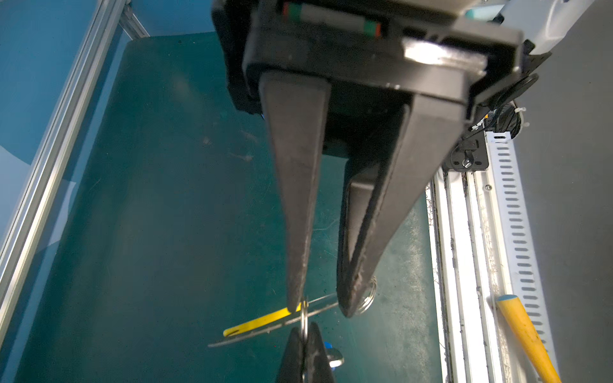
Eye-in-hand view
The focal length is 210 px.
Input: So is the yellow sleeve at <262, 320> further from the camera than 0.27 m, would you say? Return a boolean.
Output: true
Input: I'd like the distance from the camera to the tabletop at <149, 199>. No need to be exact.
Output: 0.43 m
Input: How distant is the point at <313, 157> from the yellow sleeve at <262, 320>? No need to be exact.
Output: 0.34 m
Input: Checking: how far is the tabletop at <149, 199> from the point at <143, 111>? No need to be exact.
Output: 0.20 m
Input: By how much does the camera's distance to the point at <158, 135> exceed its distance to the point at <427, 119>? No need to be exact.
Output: 0.40 m
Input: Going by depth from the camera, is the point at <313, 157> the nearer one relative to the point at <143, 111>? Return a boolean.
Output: true
